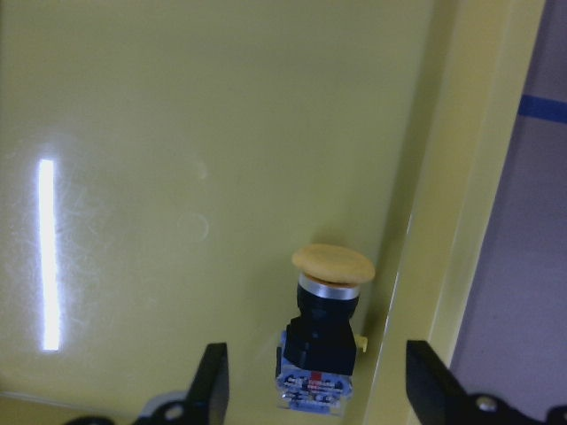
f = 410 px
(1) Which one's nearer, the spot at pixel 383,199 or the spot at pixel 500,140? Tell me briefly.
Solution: It looks like the spot at pixel 500,140 is nearer.
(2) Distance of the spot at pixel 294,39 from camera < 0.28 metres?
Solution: yes
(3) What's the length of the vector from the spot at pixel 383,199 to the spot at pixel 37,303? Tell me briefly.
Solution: About 0.188 metres, straight-line.
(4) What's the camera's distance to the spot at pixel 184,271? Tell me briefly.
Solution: The camera is 0.213 metres from the spot at pixel 184,271.
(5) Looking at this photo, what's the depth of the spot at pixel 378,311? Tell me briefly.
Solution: I'd estimate 0.215 metres.
